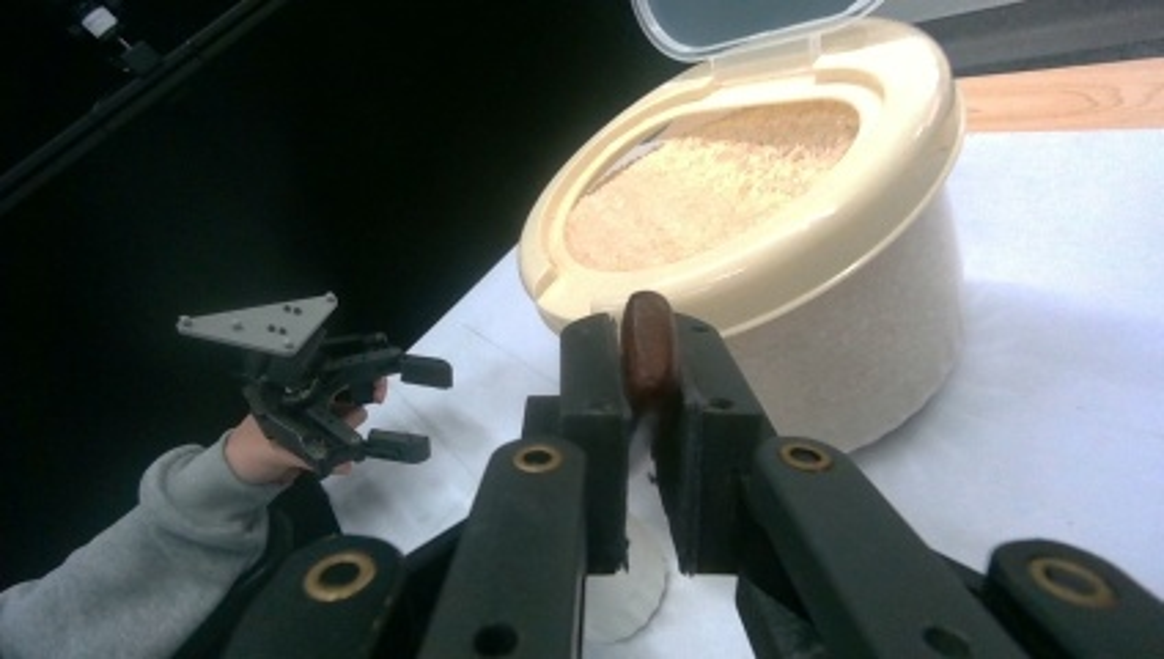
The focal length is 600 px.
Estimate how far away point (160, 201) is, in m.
0.995
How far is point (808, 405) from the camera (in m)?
0.249
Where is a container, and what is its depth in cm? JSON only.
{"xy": [750, 199], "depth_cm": 27.1}
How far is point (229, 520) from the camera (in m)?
0.448
